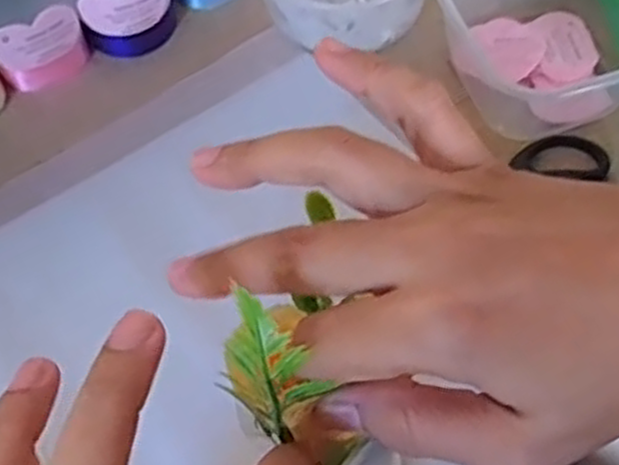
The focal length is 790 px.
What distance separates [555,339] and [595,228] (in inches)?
1.34

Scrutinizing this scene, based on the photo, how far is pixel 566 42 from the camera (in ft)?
1.424

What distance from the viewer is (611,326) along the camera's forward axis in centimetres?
18.2

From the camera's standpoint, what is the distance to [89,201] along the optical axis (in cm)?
40.6

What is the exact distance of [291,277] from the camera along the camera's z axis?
0.209 meters

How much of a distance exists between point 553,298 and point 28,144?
12.69 inches

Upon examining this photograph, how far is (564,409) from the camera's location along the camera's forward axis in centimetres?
18.5

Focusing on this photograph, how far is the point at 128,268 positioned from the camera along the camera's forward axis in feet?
1.269

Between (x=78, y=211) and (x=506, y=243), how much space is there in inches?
10.57

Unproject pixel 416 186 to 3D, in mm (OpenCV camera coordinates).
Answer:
(29, -12, 206)

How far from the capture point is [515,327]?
0.180m

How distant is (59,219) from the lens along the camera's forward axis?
402 millimetres

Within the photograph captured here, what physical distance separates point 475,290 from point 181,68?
0.992 ft

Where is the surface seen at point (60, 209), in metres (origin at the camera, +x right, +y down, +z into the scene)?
(-0.122, -0.011, 0.405)

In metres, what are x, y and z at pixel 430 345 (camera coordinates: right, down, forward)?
(0.029, 0.027, 0.183)

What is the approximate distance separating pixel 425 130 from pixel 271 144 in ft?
0.143

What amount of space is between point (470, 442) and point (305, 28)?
31.0 centimetres

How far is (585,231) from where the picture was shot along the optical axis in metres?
0.194
